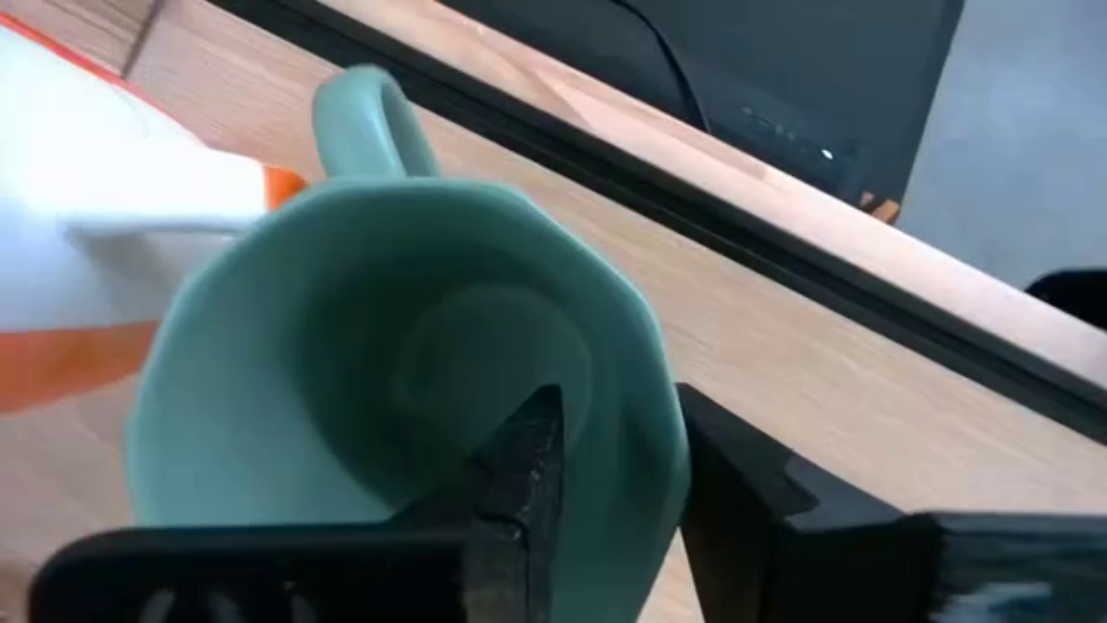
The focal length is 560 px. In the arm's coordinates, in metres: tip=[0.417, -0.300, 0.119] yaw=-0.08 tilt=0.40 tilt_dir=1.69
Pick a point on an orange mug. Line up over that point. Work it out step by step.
Orange mug: pixel (104, 206)
Going straight down, the gripper lands at: (618, 379)
Offset right in the image ≈ -0.090 m
Offset up in the image ≈ 0.037 m
Image right, in the arm's axes = (cos(yaw), sin(yaw)) = (cos(-0.08), sin(-0.08)) = (0.997, -0.080)
Image up, in the arm's axes = (-sin(yaw), cos(yaw)) = (0.080, 0.997)
Move = offset right × image right + offset up × image up = -0.090 × (0.997, -0.080) + 0.037 × (0.080, 0.997) = (-0.087, 0.044) m
New position = tip + move = (0.417, -0.300) + (-0.087, 0.044) = (0.330, -0.256) m
Distance to move = √((-0.087)² + 0.044²) = 0.097 m
Lined up before moving (within 0.02 m)? 0.097 ≥ 0.02, so no
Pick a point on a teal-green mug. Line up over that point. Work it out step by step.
Teal-green mug: pixel (398, 381)
Going straight down, the gripper lands at: (618, 379)
Offset right in the image ≈ -0.058 m
Offset up in the image ≈ 0.001 m
Image right, in the arm's axes = (cos(yaw), sin(yaw)) = (cos(-0.08), sin(-0.08)) = (0.997, -0.080)
Image up, in the arm's axes = (-sin(yaw), cos(yaw)) = (0.080, 0.997)
Move = offset right × image right + offset up × image up = -0.058 × (0.997, -0.080) + 0.001 × (0.080, 0.997) = (-0.058, 0.006) m
New position = tip + move = (0.417, -0.300) + (-0.058, 0.006) = (0.359, -0.294) m
Distance to move = √((-0.058)² + 0.006²) = 0.058 m
Lined up before moving (within 0.02 m)? 0.058 ≥ 0.02, so no
